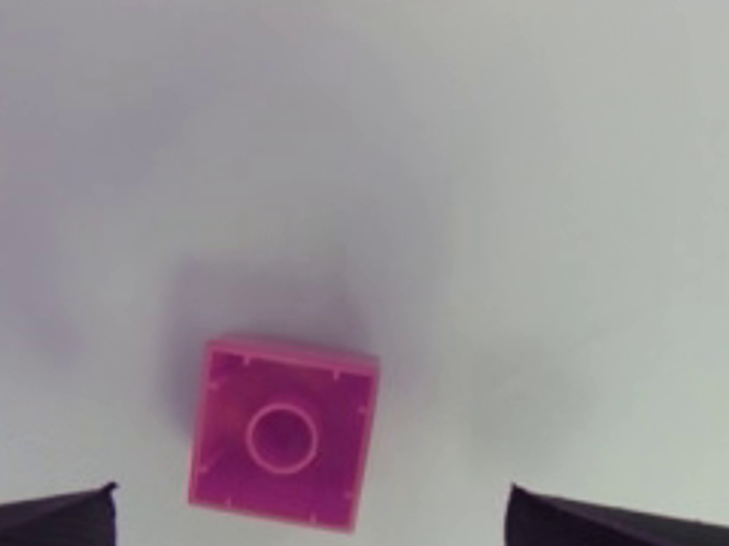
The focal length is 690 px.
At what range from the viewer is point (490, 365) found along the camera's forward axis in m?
0.140

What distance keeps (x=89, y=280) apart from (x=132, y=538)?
0.060 metres

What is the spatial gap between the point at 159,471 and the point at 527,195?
99 millimetres

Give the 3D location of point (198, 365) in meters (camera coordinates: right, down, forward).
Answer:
(-0.035, 0.019, 0.142)

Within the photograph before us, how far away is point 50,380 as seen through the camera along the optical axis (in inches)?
5.63

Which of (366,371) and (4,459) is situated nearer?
(366,371)

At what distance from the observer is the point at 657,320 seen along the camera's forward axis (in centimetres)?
13.9

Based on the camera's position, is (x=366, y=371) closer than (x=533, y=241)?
Yes

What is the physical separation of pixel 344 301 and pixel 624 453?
69 mm

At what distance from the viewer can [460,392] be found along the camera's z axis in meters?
0.141

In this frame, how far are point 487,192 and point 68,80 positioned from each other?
9.6cm

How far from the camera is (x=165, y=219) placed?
0.466ft

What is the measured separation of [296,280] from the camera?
141 millimetres

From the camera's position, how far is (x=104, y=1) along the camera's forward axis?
142 millimetres

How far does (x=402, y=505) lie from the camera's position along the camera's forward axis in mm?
141

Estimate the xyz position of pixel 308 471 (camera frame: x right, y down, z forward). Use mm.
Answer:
(-10, 36, 123)

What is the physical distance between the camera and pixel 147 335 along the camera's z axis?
14.2 centimetres

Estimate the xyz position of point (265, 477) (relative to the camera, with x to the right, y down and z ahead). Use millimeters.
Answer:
(-18, 38, 123)

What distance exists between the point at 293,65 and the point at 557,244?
6.6 cm

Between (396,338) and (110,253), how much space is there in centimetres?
6.4

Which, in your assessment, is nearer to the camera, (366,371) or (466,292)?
(366,371)
